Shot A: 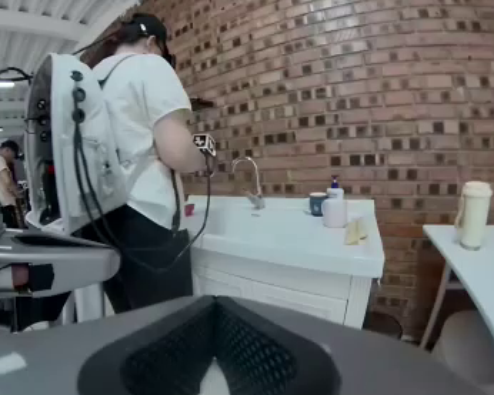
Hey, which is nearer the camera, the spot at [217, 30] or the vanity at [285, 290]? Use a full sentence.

The spot at [217, 30] and the vanity at [285, 290] differ in depth, and the closer of them is the vanity at [285, 290].

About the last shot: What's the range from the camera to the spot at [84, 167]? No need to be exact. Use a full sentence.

The depth at the spot at [84, 167] is 39 cm.

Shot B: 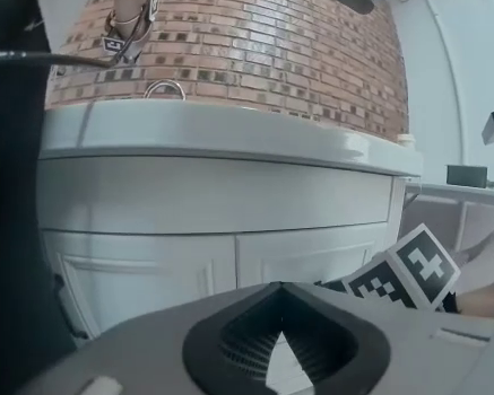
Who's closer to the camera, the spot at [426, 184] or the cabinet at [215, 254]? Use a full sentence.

Between the spot at [426, 184] and the cabinet at [215, 254], the one closer to the camera is the cabinet at [215, 254].

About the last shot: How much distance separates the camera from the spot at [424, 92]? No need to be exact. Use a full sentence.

Along the camera's viewing axis, the spot at [424, 92] is 68 cm out.

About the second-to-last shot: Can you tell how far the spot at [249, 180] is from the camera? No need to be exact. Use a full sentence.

The spot at [249, 180] has a depth from the camera of 113 cm.

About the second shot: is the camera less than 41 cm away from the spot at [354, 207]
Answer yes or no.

Yes.

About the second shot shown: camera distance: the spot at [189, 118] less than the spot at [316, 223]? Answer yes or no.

Yes.

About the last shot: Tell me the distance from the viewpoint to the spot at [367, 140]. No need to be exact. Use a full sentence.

The spot at [367, 140] sits 19 cm from the camera.

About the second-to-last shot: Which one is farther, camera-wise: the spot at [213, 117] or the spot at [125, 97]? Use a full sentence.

Comparing the spot at [213, 117] with the spot at [125, 97], the object at greater depth is the spot at [213, 117].

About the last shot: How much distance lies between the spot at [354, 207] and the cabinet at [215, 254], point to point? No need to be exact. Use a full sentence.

The vector from the spot at [354, 207] to the cabinet at [215, 254] has a length of 22 cm.

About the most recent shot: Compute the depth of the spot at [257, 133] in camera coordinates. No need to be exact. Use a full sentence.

Relative to the camera, the spot at [257, 133] sits at a depth of 16 cm.

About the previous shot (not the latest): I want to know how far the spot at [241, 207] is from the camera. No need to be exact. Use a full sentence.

The distance from the camera to the spot at [241, 207] is 108 cm.

